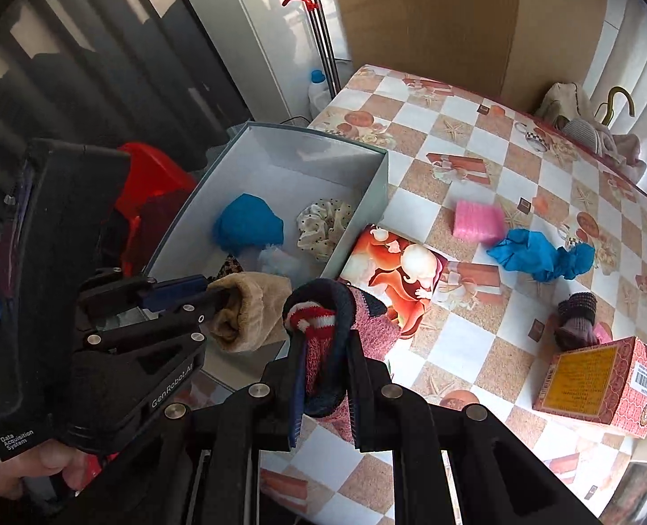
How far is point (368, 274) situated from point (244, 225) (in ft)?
0.568

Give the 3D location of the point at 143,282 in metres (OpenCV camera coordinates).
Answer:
(-0.117, 0.013, 0.151)

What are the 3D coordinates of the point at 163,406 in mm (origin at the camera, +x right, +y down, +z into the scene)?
(-64, 57, 85)

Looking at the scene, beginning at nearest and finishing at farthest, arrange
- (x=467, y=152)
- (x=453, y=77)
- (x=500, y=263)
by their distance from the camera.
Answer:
(x=500, y=263) → (x=467, y=152) → (x=453, y=77)

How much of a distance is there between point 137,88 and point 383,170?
102.6 centimetres

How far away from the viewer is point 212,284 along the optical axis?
186mm

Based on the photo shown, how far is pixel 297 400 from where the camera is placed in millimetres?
77

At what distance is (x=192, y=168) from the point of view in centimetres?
113.1

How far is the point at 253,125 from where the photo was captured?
1.109 feet

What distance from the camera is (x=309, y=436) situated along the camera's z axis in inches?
10.72

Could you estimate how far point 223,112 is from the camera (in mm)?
1098

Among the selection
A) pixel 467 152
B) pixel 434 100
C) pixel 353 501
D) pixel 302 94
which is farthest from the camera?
pixel 302 94

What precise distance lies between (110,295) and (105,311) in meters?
0.010

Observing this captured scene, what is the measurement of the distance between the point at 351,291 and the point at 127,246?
98.3cm

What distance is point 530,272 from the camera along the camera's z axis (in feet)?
0.881

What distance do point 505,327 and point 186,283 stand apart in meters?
0.334

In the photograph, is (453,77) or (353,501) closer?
(353,501)

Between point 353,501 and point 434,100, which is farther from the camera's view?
point 434,100

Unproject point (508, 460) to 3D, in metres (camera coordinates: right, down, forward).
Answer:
(0.047, 0.051, 0.044)

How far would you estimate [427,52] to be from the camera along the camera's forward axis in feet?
1.789

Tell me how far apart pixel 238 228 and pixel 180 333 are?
224mm

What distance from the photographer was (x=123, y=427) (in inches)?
2.49

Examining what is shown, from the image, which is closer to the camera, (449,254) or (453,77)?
(449,254)
